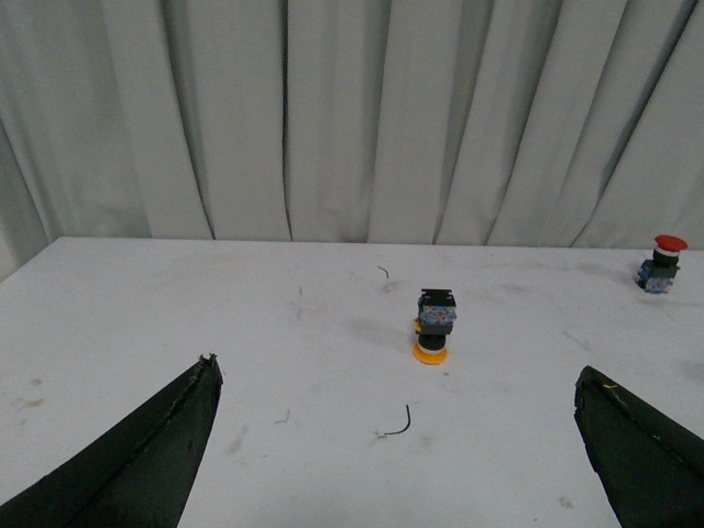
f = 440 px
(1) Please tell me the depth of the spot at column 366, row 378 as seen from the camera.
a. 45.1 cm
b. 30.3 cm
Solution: a
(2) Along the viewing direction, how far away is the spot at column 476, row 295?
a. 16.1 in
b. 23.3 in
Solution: b
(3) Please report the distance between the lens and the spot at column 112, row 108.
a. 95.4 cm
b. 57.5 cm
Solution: b
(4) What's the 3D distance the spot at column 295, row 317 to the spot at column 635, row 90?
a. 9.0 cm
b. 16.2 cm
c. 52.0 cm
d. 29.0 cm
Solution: c
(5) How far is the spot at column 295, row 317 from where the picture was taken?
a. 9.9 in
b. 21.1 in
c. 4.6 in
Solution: b
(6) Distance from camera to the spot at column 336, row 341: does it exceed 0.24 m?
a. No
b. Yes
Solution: b
